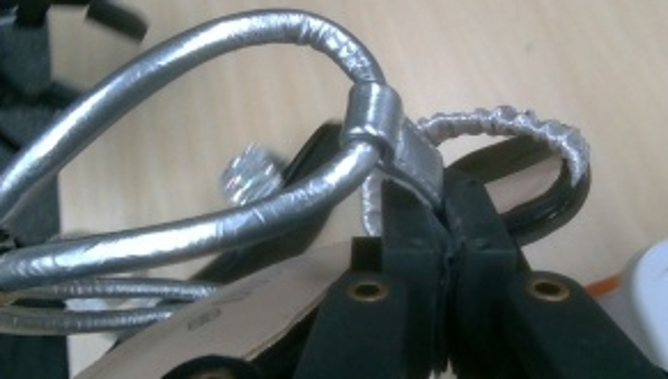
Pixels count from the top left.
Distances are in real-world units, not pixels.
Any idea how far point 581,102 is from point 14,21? Approximately 415 millimeters
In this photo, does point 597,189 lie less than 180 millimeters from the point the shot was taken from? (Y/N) N
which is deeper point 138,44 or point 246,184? Point 138,44
